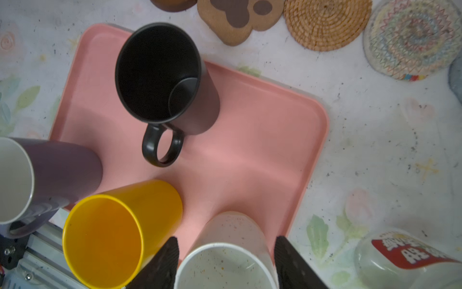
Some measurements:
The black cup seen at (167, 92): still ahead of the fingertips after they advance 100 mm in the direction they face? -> Yes.
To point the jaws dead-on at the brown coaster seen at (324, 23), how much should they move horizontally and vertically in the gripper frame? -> In the end effector's frame, pointing the fingers straight at the brown coaster seen at (324, 23) calls for a shift of 131 mm to the right and 133 mm up.
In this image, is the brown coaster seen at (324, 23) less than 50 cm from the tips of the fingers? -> Yes.
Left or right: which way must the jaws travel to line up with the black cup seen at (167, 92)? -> To grasp the black cup seen at (167, 92), the jaws have to slide left.
